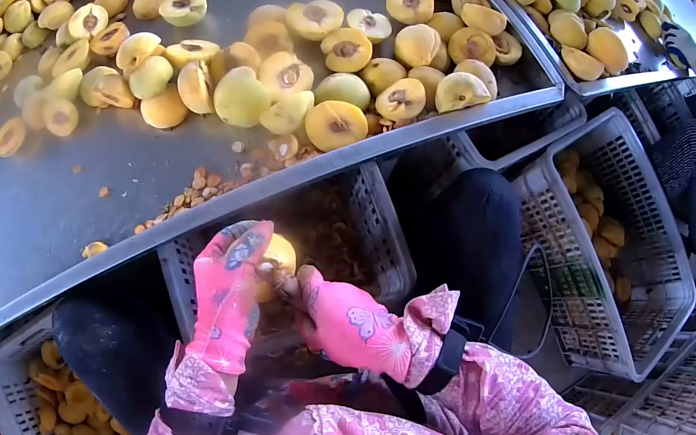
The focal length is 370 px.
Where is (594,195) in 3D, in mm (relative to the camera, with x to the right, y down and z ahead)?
(667, -86, 836)

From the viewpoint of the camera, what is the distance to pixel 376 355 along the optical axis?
11.66 inches

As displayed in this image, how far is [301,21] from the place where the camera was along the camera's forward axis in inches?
17.75

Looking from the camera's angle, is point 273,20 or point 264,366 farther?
point 264,366

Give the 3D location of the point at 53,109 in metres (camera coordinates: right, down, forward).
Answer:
(-0.415, -0.183, 0.402)

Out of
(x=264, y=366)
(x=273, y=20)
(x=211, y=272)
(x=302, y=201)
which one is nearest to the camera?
(x=211, y=272)

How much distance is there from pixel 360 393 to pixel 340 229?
0.460 m

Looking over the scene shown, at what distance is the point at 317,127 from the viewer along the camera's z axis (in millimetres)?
416

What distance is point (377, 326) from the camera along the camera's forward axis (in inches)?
12.14

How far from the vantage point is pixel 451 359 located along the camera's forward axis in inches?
11.46

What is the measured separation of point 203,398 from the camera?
258mm

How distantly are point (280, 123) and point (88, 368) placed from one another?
35.7 centimetres

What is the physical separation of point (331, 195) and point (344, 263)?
177 mm

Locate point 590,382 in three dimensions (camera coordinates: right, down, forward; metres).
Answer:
(0.733, 0.424, 0.831)

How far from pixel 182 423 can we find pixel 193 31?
568 mm

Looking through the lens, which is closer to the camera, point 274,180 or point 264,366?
point 274,180

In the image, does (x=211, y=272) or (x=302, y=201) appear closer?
(x=211, y=272)

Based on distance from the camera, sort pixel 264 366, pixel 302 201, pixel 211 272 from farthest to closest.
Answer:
pixel 302 201
pixel 264 366
pixel 211 272

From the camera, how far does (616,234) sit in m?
0.810

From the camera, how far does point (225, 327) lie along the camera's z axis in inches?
11.01

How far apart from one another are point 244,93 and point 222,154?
85 millimetres

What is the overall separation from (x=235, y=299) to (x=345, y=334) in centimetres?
9.7

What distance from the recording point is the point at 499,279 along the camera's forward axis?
38.1cm
